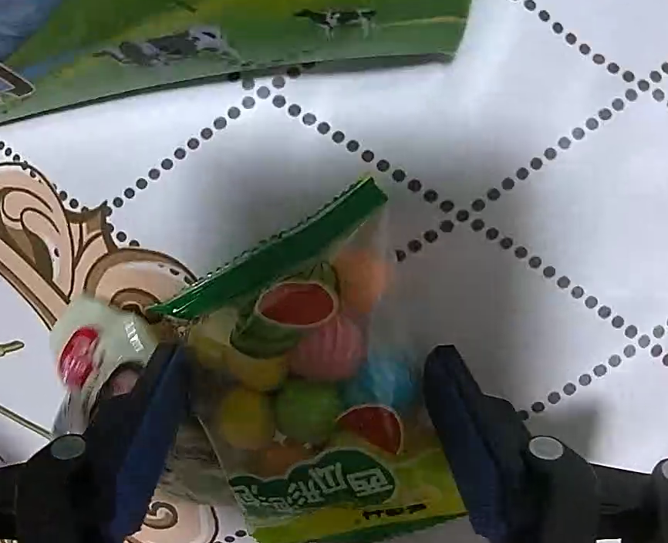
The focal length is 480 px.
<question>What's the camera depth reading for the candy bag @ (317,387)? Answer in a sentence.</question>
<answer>That's 3.8 inches.</answer>
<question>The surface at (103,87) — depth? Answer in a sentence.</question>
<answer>It's about 4.5 inches away.</answer>
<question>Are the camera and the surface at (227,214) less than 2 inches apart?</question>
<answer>no</answer>
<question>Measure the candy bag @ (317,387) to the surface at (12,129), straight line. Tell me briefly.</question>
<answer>Approximately 5.1 inches.</answer>
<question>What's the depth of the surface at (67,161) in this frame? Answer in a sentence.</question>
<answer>The camera is 5.0 inches from the surface at (67,161).</answer>
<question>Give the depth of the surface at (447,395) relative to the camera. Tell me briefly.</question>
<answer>Approximately 3.6 inches.</answer>
